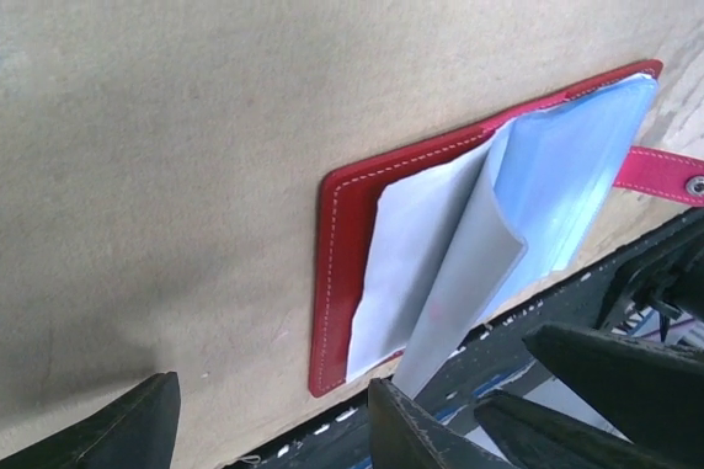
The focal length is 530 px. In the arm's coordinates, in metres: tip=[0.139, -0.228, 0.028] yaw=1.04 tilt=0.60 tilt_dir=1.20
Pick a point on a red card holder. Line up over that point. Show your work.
Red card holder: at (673, 177)
Going straight down, the gripper lands at: (230, 335)
Offset right in the image: about 0.218 m
Offset up in the image: about -0.002 m
Image right, in the arm's axes = (cos(yaw), sin(yaw)) = (cos(1.04), sin(1.04)) = (0.506, 0.862)
Image up, in the arm's axes = (-sin(yaw), cos(yaw)) = (-0.862, 0.506)
Move = offset right * image right + offset up * image up = 0.218 * (0.506, 0.862) + (-0.002) * (-0.862, 0.506) = (0.112, 0.187) m
Goal = tip + move = (0.139, -0.228) + (0.112, 0.187) = (0.251, -0.041) m
Length of the move = sqrt(0.112^2 + 0.187^2) = 0.218 m
Lined up before moving (within 0.02 m)? 0.218 >= 0.02, so no
